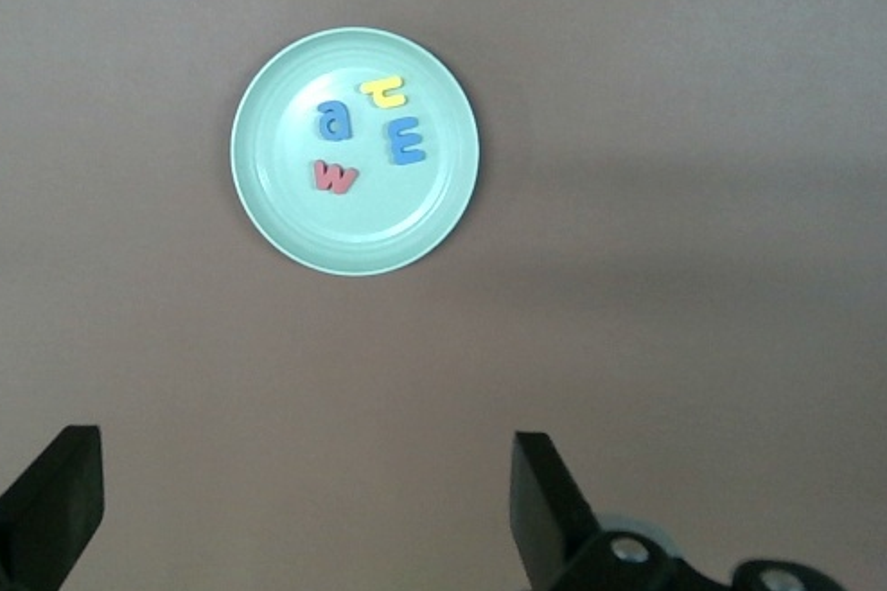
How far left or right should I steer the arm to line up with the blue plate at (356, 133)? Answer in inches.
=> 0.5 to the right
find the forward offset of the blue plate at (356, 133) from the fingertips along the gripper's axis
Answer in inches.
=> 16.6
Vertically, in the gripper's view, how far is the blue plate at (356, 133) from the jaws' center line? Answer in inches.
=> 3.3 up
